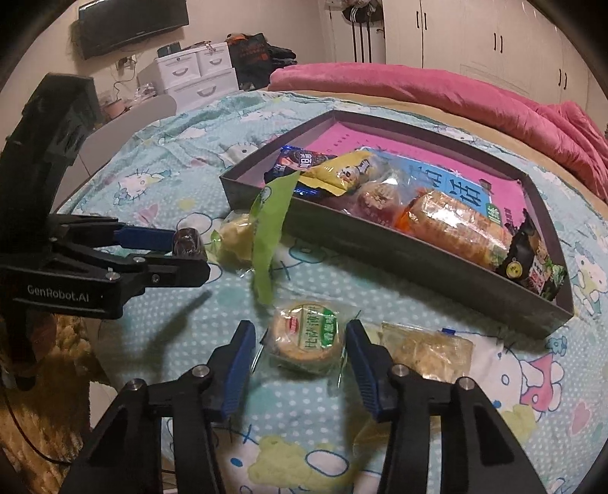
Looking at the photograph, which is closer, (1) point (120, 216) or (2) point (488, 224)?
(2) point (488, 224)

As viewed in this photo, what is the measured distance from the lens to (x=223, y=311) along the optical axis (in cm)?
14.3

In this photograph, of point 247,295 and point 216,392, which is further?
point 247,295

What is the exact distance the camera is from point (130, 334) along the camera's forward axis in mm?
141

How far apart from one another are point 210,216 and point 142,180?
0.194 meters

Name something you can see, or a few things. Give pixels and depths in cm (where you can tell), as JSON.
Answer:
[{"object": "pink quilt", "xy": [418, 87], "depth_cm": 40.8}, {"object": "green label", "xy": [306, 338], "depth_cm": 10.8}, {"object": "clear packet", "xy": [426, 353]}, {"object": "orange cracker pack", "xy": [456, 224], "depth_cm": 13.2}]

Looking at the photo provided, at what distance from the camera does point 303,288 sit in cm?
14.9

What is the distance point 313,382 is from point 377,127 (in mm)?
321

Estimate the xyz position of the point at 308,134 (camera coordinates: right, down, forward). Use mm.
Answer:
(9, -167, 263)

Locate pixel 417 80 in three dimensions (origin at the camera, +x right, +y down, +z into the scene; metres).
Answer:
(0.306, -0.487, 0.409)

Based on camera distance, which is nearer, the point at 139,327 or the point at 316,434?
the point at 316,434

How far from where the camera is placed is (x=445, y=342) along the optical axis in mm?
100

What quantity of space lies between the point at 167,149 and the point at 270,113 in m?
0.212

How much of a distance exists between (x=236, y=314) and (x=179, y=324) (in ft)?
0.143

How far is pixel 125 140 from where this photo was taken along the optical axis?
796 mm

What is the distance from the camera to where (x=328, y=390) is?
0.109 metres

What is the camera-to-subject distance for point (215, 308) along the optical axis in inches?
5.71

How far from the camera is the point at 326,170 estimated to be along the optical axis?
0.157 metres
